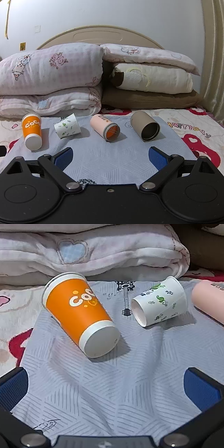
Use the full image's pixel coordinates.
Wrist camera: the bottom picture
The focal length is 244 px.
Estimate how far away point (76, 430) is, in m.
0.260
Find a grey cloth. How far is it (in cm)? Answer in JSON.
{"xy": [133, 372], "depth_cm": 33.2}
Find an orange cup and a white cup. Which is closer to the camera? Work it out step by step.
Orange cup: at (79, 312), depth ≈ 35.6 cm
White cup: at (161, 305), depth ≈ 39.5 cm
Compare the depths: 35.6 < 39.5
Closer: orange cup
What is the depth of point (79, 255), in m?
0.530
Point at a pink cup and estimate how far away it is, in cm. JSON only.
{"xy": [219, 305], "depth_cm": 41.2}
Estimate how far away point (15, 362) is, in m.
0.369
